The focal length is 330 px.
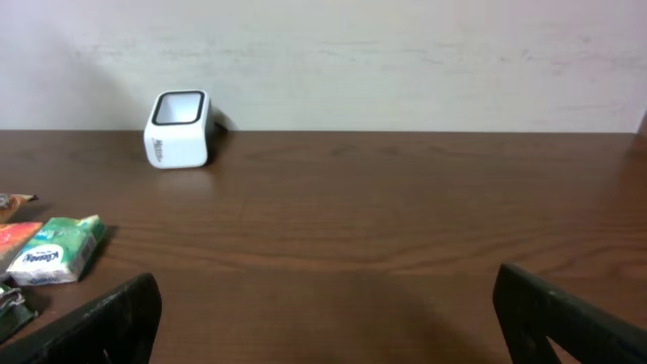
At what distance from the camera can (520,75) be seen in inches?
21.62

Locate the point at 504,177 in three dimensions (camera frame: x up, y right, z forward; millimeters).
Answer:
(5, 264, 467)

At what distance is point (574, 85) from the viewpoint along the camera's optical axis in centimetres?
55.4

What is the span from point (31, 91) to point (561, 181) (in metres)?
0.893

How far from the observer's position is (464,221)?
1.255 ft

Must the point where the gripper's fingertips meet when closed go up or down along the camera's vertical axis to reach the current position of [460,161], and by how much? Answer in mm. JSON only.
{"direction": "up", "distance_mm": 65}

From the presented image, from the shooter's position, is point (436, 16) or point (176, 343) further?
point (436, 16)

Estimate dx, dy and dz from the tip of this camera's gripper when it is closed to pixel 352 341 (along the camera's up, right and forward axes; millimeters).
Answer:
(-92, 25, 163)

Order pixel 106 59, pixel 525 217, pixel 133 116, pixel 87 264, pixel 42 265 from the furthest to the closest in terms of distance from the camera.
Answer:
pixel 133 116, pixel 106 59, pixel 525 217, pixel 87 264, pixel 42 265

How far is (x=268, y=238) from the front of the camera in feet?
1.195

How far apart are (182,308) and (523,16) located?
0.610 meters

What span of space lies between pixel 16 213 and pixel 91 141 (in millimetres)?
225

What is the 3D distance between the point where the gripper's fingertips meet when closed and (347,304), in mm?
208

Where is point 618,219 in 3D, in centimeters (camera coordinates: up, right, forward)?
(-4.6, 35.1, 38.3)

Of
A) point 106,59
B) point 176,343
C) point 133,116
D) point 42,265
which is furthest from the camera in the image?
point 133,116

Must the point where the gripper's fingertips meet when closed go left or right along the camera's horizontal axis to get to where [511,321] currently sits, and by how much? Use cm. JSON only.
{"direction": "right", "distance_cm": 5.1}

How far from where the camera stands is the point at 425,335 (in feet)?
0.857

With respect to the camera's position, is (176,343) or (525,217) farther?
(525,217)

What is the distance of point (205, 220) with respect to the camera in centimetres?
39.1

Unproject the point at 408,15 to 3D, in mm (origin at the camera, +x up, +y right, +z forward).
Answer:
(257, 138, 509)

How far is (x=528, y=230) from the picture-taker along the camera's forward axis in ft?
1.210

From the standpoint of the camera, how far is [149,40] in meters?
0.541

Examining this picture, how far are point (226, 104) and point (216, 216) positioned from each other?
27.1cm

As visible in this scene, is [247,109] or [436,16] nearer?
[436,16]

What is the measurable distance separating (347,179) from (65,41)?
528 millimetres

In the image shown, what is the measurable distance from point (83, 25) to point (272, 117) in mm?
339

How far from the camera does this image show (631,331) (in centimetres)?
6.0
